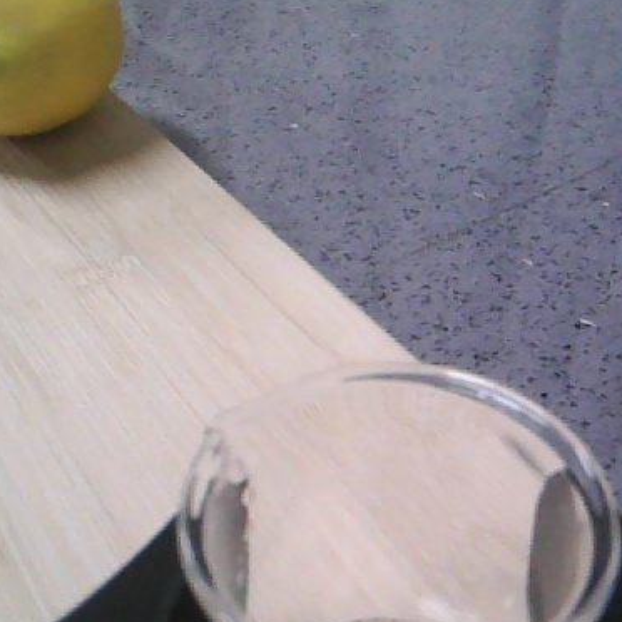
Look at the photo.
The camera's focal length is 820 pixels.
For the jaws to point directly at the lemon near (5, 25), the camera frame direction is up.
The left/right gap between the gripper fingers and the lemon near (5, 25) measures 107 millimetres to the left.
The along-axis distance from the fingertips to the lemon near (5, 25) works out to 143 millimetres.
